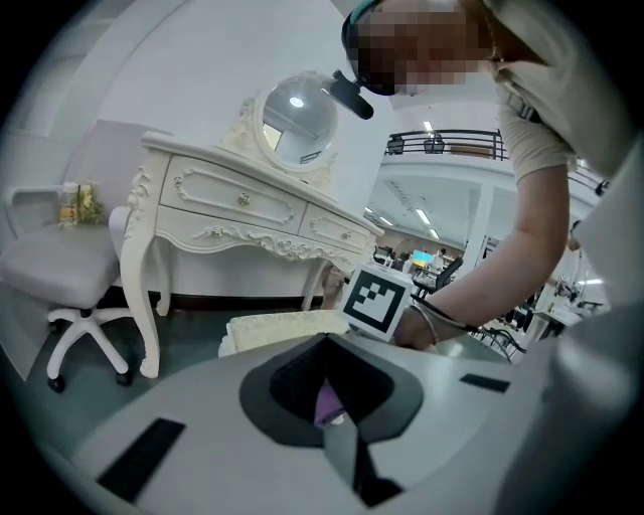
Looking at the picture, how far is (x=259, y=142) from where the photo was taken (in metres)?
0.604

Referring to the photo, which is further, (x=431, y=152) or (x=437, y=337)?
(x=431, y=152)

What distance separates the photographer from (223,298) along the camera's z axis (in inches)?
31.50

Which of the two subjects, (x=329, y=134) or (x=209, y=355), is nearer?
(x=209, y=355)

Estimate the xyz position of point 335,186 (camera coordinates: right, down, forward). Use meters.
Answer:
(0.104, -0.474, 0.967)

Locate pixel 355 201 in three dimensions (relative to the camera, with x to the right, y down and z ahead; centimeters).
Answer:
(28.1, -43.6, 114.2)

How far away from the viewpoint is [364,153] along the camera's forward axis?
1032 mm

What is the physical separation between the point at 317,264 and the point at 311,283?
153 millimetres

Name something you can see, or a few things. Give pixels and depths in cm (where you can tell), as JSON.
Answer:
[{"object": "white carved dressing table", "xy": [231, 191], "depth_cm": 31.8}, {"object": "round mirror", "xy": [296, 125]}, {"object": "white swivel chair", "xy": [60, 272]}]

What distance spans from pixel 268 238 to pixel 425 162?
331.0 cm

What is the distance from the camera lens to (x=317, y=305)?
4.132 ft

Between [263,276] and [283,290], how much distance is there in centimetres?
20.1

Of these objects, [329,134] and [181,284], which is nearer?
[181,284]

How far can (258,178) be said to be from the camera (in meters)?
0.346

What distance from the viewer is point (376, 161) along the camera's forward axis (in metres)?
1.156

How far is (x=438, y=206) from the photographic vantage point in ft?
11.256

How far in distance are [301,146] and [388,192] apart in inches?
155.74

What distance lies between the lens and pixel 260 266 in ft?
2.933
